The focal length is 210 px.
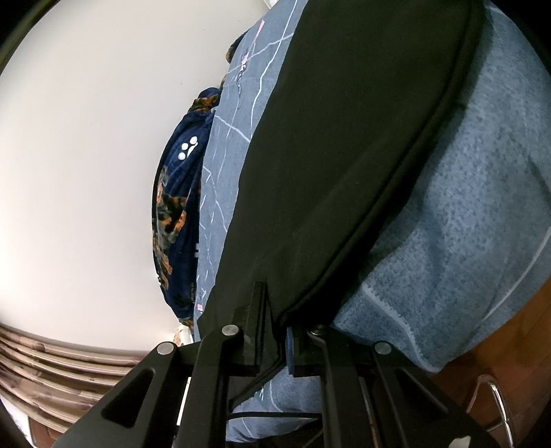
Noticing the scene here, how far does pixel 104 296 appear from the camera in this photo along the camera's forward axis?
0.77 m

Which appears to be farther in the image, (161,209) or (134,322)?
(134,322)

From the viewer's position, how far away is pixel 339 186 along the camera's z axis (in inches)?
3.31

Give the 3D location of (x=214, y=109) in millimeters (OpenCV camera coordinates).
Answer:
(-162, -343, 495)

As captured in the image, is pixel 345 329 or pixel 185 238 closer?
pixel 345 329

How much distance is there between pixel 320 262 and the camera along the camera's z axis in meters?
0.08

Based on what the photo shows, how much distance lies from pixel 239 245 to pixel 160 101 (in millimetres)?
601

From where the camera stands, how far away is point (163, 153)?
55.4 cm

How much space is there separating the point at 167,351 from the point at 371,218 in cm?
8.8

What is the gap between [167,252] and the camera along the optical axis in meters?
0.59

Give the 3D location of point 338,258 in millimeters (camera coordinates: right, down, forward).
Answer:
(25, 9, 78)

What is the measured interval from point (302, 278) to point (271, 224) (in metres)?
0.06

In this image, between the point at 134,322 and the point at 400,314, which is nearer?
the point at 400,314

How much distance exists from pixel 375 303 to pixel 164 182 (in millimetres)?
602

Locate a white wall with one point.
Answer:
[86,137]

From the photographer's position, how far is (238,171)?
0.25 metres

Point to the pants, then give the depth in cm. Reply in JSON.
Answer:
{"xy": [344, 137], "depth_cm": 8.5}

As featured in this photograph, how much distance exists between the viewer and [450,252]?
4.6 cm

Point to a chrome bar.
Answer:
(496, 396)

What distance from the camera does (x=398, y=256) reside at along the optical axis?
0.06 m
